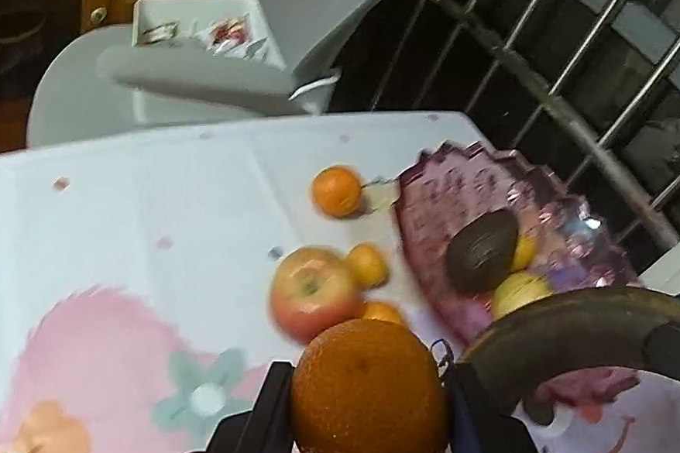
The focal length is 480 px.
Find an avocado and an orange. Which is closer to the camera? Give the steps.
Avocado: at (476, 254), depth ≈ 38.5 cm
Orange: at (369, 411), depth ≈ 9.9 cm
Compare the depths: 9.9 < 38.5
Closer: orange
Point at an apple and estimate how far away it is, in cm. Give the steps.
Pixel: (313, 293)
Endpoints: (270, 312), (352, 270)
Apparent size = √((352 - 270)² + (312 - 270)²) = 92 px
Actual size ≈ 6.2 cm
Distance from the camera = focal length × actual size / apparent size = 480 × 6.2 / 92 = 32.3 cm
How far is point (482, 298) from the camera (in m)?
0.429
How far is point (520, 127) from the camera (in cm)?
72.9
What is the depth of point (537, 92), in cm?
67.8
